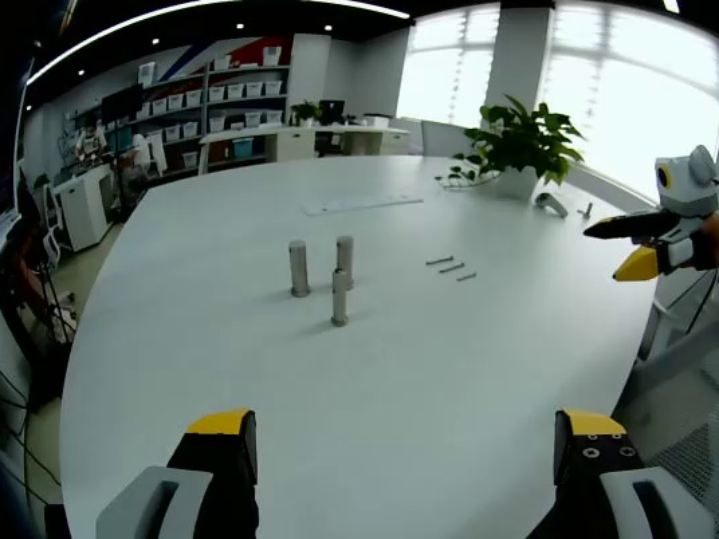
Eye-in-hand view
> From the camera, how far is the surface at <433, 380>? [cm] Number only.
23.7
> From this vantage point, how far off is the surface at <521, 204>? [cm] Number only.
79.0
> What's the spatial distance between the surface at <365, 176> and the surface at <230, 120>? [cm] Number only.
464.0
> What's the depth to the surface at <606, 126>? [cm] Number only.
141.6
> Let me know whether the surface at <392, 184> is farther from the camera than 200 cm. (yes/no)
No
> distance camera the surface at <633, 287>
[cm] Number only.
40.0
